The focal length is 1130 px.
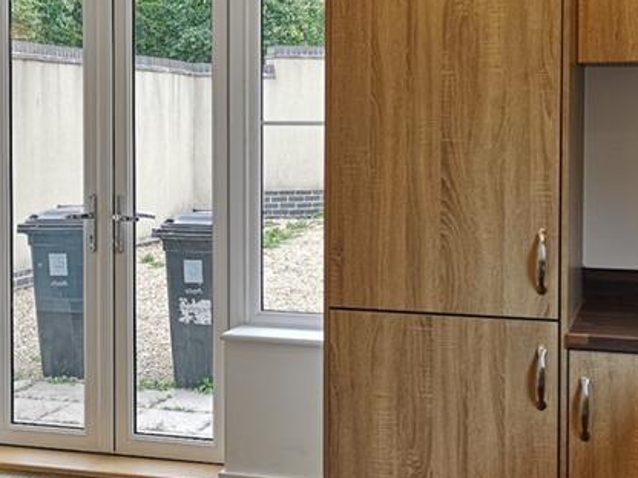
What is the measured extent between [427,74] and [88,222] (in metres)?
2.32

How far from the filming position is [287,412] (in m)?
4.49

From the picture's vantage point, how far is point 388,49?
301 cm

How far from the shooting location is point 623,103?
3.56 m

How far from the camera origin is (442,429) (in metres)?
3.05

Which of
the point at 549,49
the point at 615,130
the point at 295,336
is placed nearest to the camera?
the point at 549,49

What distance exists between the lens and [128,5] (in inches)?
186

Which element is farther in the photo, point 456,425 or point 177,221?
point 177,221

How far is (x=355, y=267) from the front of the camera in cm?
309

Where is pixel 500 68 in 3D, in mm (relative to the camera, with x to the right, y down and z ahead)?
(468, -443, 2935)

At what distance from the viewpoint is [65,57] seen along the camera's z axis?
15.9 ft

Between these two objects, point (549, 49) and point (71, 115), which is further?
point (71, 115)

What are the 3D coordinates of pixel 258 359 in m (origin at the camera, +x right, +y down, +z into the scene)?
(-0.24, 0.47, 4.49)

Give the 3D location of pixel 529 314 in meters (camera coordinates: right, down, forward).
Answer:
(0.54, 0.19, 2.97)

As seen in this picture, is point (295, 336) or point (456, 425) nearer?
point (456, 425)

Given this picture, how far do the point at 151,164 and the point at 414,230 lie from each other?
6.63ft

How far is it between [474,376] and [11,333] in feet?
8.90

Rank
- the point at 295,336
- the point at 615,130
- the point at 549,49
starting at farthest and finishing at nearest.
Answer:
1. the point at 295,336
2. the point at 615,130
3. the point at 549,49

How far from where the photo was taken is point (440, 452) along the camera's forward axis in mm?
3055

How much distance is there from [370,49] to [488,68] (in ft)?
1.05

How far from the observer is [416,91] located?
3000 millimetres

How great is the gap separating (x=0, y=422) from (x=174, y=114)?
5.36ft

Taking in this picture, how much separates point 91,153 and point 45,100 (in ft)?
1.07
